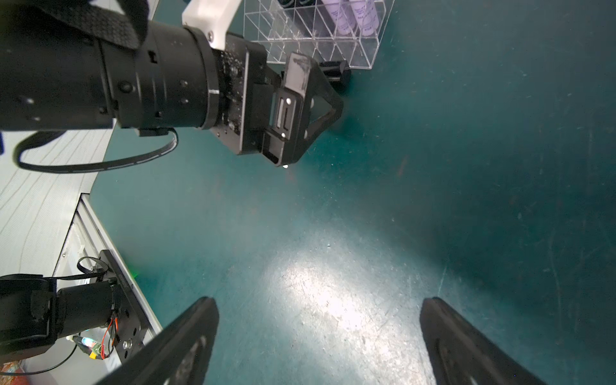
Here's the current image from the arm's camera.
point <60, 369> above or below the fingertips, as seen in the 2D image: Below.
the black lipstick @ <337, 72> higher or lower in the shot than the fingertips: Higher.
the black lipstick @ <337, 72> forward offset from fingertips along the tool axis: 17 cm.
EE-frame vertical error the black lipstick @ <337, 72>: Up by 9 cm.
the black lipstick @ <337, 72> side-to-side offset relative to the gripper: Right by 2 cm.
